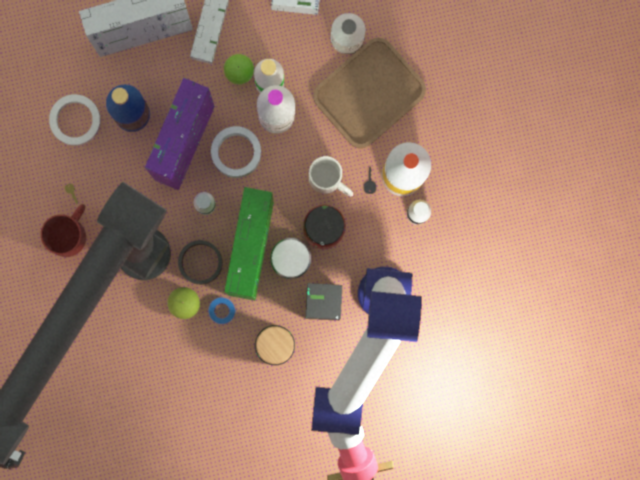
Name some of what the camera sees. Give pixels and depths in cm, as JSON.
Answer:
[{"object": "bottle", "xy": [204, 203], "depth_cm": 405.1}, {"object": "can", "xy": [290, 258], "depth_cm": 410.5}]

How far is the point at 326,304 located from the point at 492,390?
442 millimetres

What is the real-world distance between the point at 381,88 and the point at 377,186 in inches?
8.14

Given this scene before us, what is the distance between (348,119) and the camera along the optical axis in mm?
4155

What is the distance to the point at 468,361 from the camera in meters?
4.133

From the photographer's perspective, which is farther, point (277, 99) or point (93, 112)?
point (93, 112)

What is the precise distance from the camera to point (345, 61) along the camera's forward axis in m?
4.148

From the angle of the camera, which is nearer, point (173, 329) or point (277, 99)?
point (277, 99)

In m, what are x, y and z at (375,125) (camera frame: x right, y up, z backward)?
(0.117, 0.240, -4.155)

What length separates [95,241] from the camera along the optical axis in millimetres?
3529

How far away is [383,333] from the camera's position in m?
3.583

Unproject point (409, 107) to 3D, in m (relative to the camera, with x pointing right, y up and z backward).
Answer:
(0.187, 0.278, -4.145)

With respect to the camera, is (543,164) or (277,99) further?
(543,164)

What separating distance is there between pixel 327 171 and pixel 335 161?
4.07 inches

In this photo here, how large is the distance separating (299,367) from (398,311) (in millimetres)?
603

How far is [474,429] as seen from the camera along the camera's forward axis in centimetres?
412.5

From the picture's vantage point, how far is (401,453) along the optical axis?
13.516ft

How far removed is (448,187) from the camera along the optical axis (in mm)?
4153
